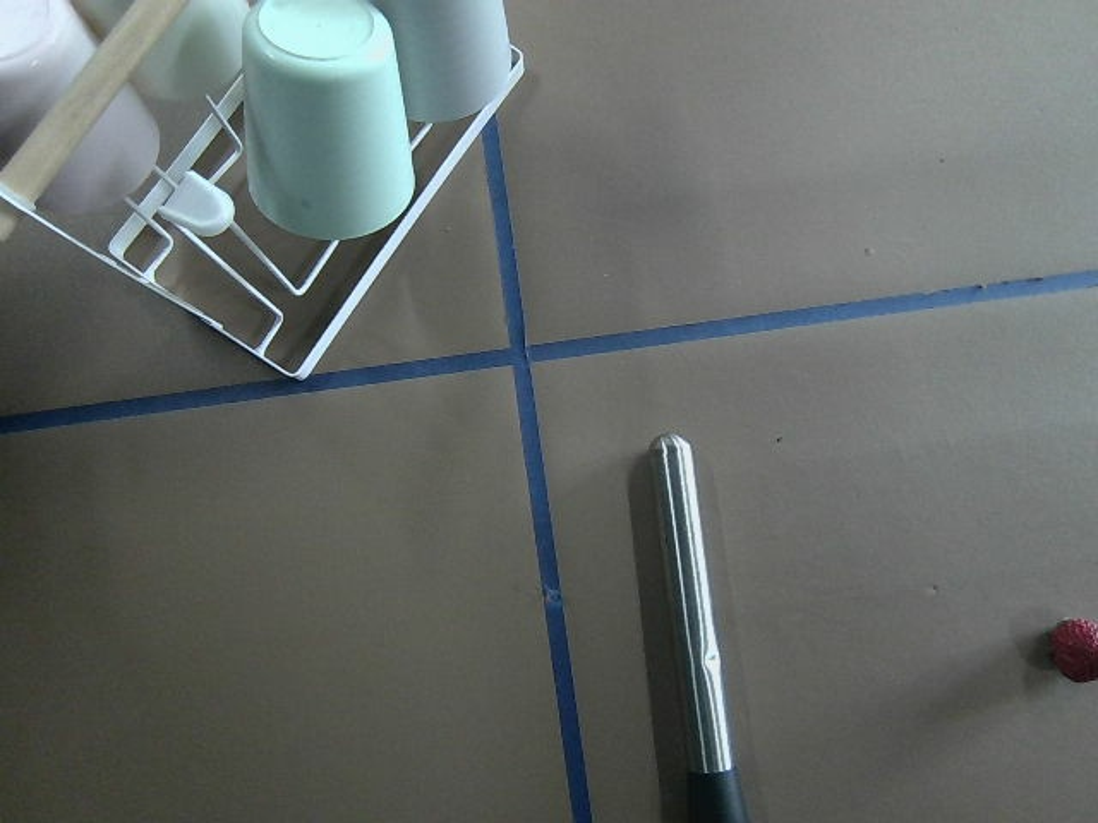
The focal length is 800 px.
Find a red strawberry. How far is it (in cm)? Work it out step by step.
Position in the image: (1085, 655)
Edges: (1073, 619), (1073, 679)
Apparent size = 679 - 619 = 60 px
Physical size ≈ 3.0 cm
Depth = focal length × physical size / apparent size = 800 × 3.0 / 60 = 40.0 cm
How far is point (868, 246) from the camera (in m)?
0.455
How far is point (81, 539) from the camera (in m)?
0.432
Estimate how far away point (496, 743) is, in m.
0.420
